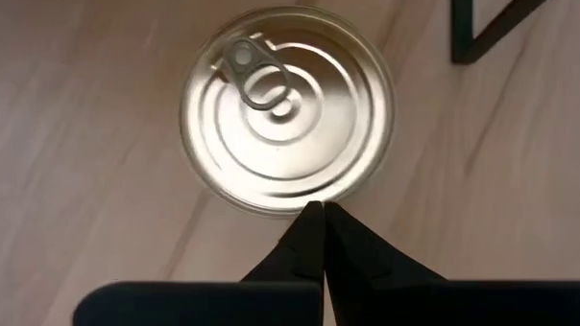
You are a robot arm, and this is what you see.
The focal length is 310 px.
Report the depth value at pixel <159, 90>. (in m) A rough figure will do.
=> It's 0.17 metres away.
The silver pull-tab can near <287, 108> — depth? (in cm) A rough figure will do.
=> It's roughly 13 centimetres from the lens.
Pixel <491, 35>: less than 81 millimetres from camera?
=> No.
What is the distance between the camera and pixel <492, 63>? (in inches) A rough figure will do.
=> Depth: 7 inches.
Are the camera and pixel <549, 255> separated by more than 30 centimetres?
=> No.
